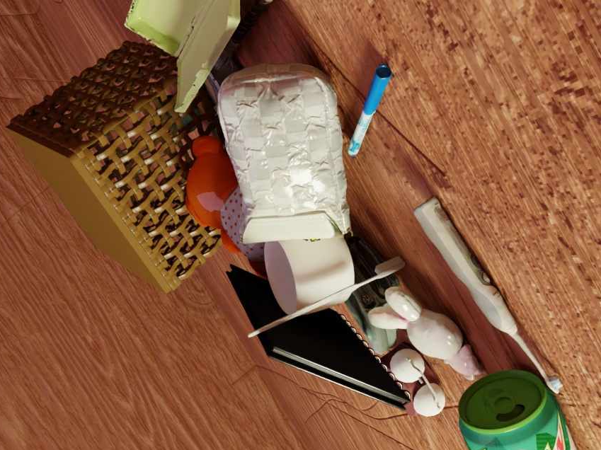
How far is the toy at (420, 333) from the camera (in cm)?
65.0
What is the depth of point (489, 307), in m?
0.51
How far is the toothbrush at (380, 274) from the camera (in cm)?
63.3
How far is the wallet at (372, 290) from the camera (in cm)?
75.4
